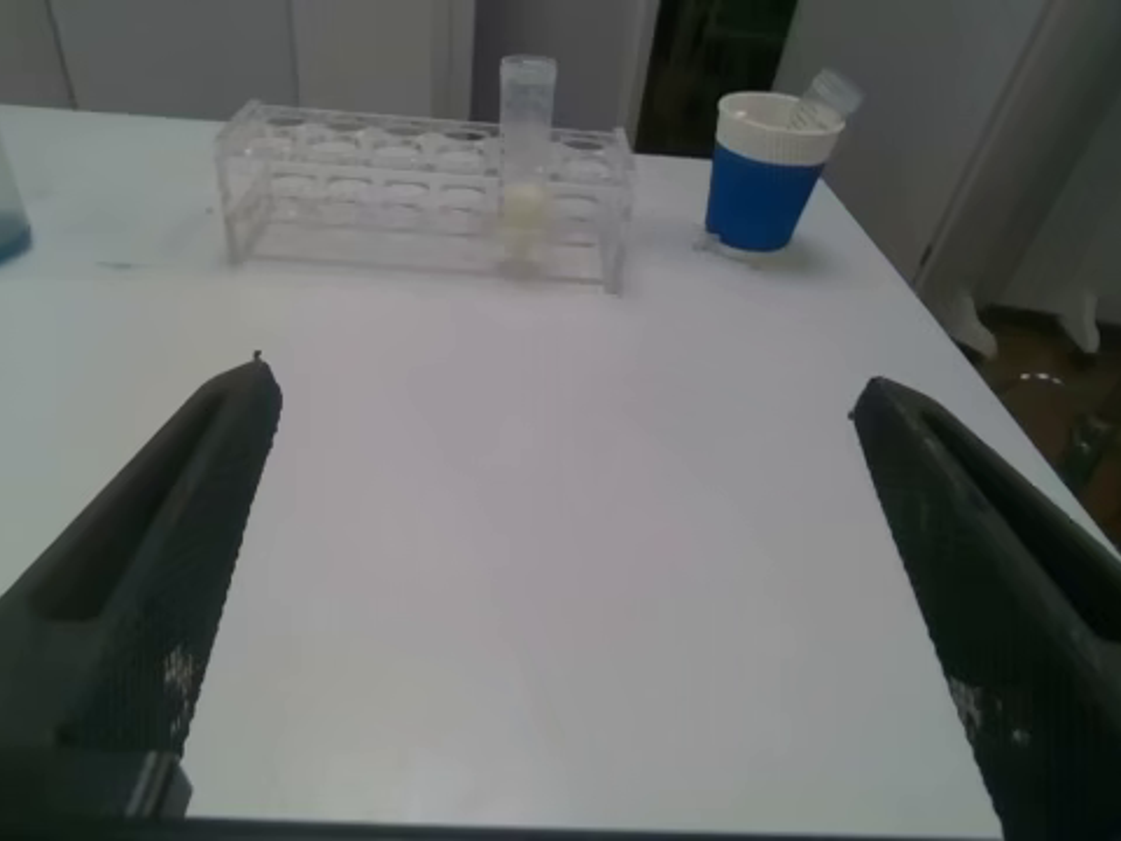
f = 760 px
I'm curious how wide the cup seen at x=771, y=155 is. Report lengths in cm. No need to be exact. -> 6 centimetres
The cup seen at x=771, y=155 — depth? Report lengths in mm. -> 456 millimetres
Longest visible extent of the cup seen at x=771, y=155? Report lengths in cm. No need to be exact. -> 10 centimetres
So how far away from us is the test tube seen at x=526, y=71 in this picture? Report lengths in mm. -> 406 millimetres
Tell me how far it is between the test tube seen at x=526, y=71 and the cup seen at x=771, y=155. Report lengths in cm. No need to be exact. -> 16 centimetres
